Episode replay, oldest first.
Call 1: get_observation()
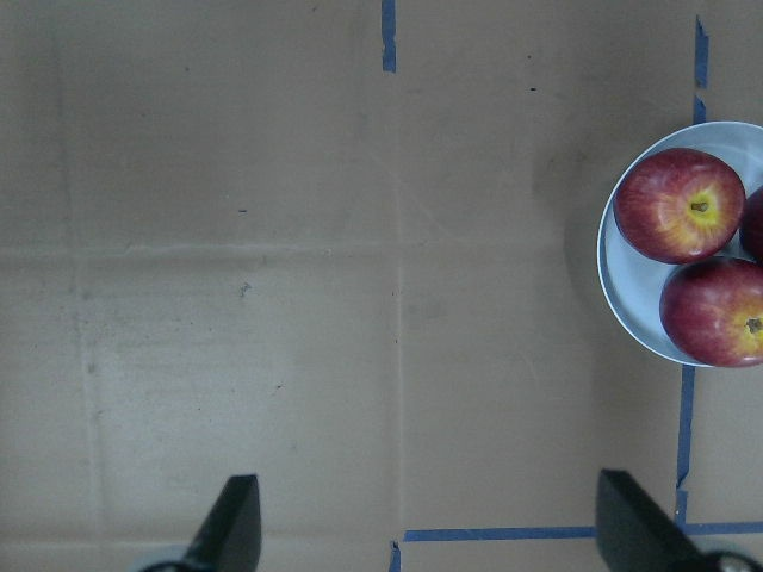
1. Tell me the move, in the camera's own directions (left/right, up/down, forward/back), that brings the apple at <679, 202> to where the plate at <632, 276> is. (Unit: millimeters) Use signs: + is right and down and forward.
(-1, 47, 66)
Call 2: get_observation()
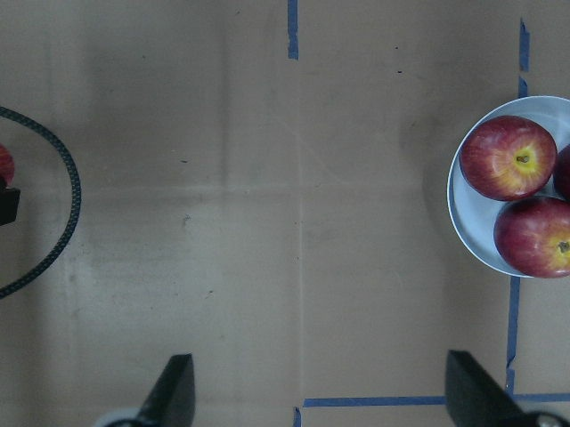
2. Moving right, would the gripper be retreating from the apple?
No.
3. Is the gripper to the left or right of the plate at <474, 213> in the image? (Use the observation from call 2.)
left
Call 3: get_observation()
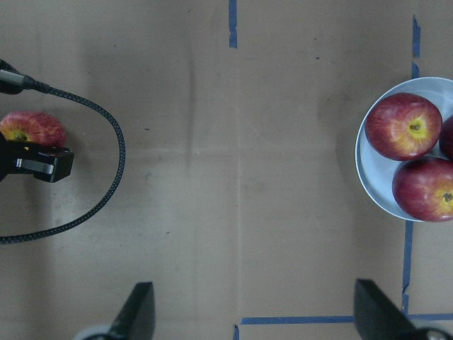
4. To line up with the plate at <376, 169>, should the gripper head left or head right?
right
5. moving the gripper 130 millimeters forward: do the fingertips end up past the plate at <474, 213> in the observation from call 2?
No.
